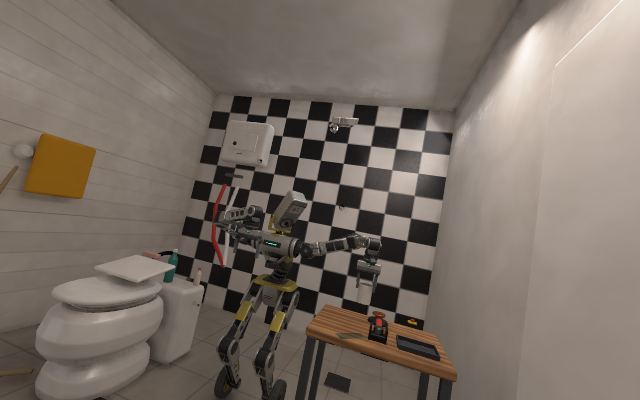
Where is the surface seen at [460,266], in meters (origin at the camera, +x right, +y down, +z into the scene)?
(0.974, 0.461, 1.771)

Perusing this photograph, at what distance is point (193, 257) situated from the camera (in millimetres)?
3308

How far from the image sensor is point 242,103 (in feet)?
11.41

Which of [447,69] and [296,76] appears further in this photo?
[296,76]

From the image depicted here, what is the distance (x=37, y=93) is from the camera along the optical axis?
184.7cm

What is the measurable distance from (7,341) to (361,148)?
3353mm

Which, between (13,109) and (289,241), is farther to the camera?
(13,109)

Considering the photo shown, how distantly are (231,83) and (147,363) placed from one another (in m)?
2.96

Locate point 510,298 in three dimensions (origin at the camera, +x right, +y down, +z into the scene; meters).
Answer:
(0.796, 0.412, 1.068)

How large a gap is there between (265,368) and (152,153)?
2.52 metres

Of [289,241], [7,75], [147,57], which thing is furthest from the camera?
[147,57]

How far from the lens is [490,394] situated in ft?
3.59

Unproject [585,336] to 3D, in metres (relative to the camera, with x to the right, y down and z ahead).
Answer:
(0.566, 0.291, 0.544)

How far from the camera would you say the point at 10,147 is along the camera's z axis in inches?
69.42

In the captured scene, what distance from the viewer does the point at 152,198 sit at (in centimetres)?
289.3

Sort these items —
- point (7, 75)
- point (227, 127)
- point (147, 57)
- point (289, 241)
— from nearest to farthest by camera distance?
point (289, 241) → point (7, 75) → point (147, 57) → point (227, 127)

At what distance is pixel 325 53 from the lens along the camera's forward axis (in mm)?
2299

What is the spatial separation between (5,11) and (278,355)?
3.17m

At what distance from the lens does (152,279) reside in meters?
2.03

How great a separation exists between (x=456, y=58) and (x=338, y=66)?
3.313 ft

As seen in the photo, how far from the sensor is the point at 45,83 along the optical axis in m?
1.88

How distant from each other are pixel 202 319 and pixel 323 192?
1.91 metres

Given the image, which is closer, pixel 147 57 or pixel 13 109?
pixel 13 109
